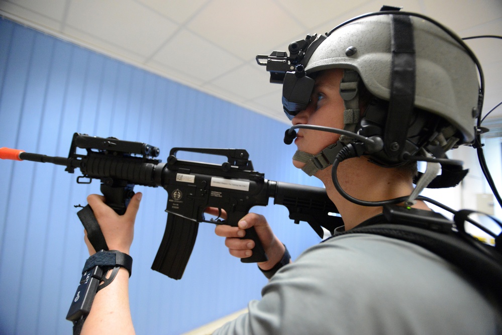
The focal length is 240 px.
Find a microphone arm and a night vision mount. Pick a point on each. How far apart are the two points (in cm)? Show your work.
Microphone arm: at (366, 140), depth: about 32.1 cm
Night vision mount: at (292, 72), depth: about 42.2 cm
Gap across the image: about 15.6 cm
Depth gap = 42.2 - 32.1 = 10.1 cm
Distance = sqrt(gap across the image^2 + depth gap^2) = sqrt(15.6^2 + 10.1^2) = 18.6 cm
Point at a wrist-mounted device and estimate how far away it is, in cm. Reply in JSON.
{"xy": [95, 281], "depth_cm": 44.2}
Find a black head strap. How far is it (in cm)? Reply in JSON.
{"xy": [400, 85], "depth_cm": 32.1}
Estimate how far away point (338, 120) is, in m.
0.376
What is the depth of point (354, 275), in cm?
23.7
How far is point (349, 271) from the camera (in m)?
0.240
